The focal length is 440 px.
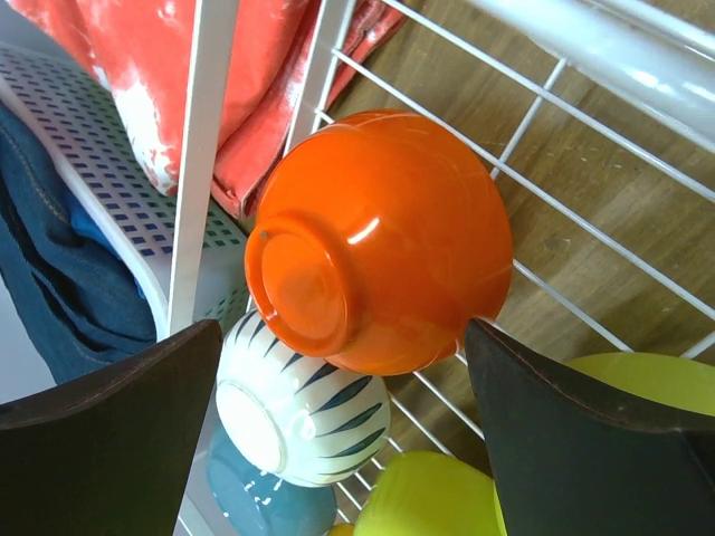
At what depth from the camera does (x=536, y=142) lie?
18.5 cm

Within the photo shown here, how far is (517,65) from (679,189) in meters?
0.079

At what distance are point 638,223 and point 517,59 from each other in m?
0.082

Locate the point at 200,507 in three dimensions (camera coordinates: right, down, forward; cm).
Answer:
(-12.9, 18.9, 34.9)

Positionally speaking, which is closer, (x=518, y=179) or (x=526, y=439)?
(x=526, y=439)

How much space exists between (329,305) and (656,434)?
10.3cm

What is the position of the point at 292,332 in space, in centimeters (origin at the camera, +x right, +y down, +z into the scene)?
(-2.6, 2.2, 16.5)

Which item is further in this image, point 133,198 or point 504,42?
point 133,198

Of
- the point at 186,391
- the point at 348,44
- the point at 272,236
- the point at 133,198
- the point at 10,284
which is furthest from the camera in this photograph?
the point at 10,284

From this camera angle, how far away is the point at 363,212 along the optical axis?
0.138 m

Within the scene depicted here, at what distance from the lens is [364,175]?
0.141 metres

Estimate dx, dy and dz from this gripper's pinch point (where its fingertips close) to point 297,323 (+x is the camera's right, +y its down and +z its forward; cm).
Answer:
(-1.7, 0.0, 1.2)

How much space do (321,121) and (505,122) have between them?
82 mm

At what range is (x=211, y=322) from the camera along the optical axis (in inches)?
5.65

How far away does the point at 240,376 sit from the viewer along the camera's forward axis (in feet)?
0.719

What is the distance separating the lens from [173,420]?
113mm

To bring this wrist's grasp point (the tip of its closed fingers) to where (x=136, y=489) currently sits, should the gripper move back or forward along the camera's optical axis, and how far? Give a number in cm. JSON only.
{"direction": "back", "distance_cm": 5.4}

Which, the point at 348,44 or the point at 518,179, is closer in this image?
the point at 518,179

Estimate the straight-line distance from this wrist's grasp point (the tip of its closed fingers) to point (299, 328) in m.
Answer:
0.020

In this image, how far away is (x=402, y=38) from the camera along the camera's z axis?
0.681ft

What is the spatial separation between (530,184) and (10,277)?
447 mm

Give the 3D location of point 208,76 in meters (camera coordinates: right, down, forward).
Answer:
(-0.051, -0.066, 0.145)

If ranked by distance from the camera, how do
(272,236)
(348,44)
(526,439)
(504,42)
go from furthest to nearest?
(348,44) > (504,42) > (272,236) > (526,439)

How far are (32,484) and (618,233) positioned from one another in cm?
19.6

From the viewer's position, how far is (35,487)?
6.6 cm

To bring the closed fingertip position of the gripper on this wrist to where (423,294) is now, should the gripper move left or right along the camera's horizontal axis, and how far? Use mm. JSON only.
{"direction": "right", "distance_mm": 27}

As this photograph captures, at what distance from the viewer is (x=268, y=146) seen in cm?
25.4
